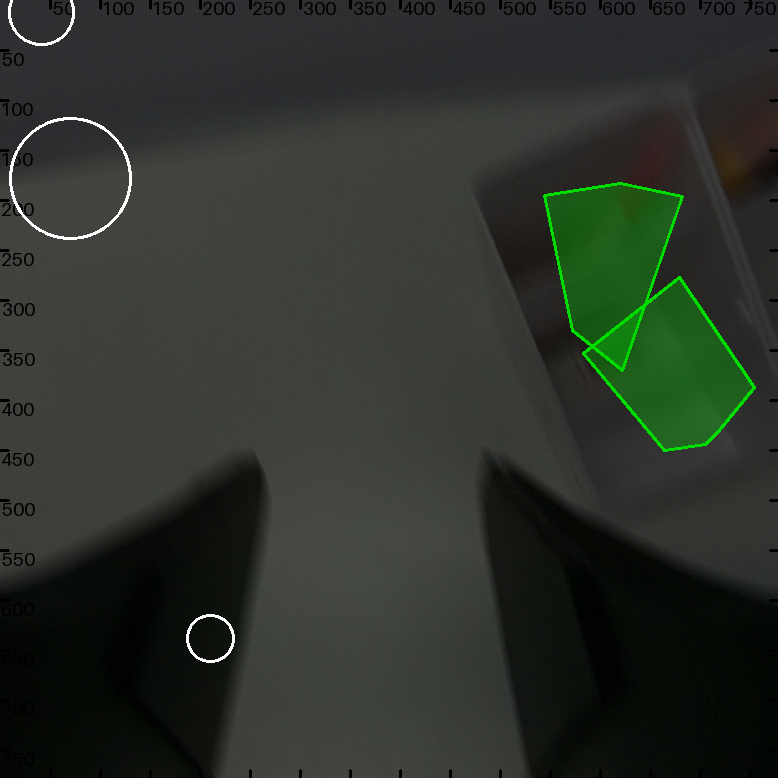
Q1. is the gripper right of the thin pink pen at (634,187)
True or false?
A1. False.

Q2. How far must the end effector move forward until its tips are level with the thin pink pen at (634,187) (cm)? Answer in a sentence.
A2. That'd be 17.9 cm.

